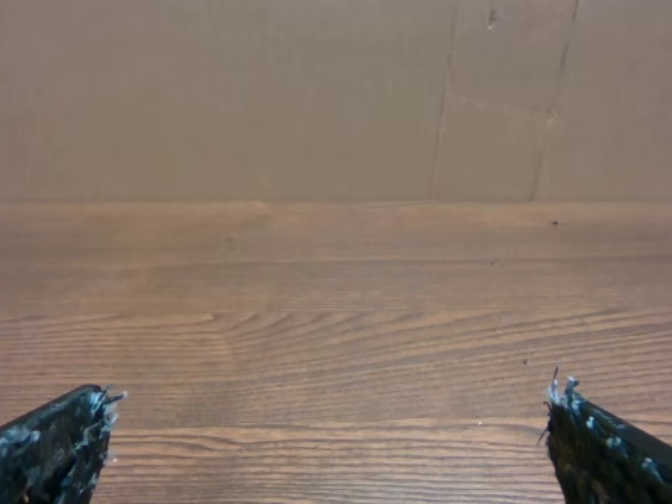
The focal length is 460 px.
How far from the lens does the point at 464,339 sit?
376 millimetres

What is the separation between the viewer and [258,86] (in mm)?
551

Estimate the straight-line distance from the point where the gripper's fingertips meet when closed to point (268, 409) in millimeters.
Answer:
232

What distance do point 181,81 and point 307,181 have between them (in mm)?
196

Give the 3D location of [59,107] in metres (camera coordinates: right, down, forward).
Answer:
(-0.336, -0.176, 0.549)

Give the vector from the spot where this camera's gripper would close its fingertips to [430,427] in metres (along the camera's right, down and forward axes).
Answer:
(0.063, 0.082, 0.203)

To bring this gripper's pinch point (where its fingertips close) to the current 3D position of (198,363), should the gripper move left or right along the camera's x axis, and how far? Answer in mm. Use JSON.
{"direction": "left", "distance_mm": 104}

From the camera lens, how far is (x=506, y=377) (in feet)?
1.115

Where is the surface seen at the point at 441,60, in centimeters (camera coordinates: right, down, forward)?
(12.8, -23.1, 54.9)

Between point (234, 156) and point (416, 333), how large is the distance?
13.67 inches

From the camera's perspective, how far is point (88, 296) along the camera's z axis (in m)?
0.424

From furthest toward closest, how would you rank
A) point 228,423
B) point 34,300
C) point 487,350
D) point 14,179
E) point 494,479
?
point 14,179, point 34,300, point 487,350, point 228,423, point 494,479

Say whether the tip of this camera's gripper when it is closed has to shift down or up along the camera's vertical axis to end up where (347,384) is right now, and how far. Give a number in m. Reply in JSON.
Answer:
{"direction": "down", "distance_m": 0.063}

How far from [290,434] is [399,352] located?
0.112 m

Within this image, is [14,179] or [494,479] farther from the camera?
[14,179]

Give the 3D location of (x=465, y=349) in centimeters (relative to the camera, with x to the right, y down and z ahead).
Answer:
(10.4, 7.8, 36.6)

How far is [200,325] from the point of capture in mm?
389

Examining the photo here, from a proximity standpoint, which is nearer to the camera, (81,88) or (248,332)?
(248,332)

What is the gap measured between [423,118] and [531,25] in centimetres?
16.1

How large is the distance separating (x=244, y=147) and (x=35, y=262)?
0.885 feet

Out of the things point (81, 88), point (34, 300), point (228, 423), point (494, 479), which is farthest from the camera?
point (81, 88)

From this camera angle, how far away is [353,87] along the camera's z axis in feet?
1.832

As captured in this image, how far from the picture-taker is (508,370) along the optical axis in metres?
0.346

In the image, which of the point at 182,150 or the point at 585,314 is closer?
the point at 585,314

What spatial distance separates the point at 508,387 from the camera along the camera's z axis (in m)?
0.330

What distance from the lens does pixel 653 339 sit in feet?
1.245

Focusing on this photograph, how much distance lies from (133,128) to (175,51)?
0.110 m
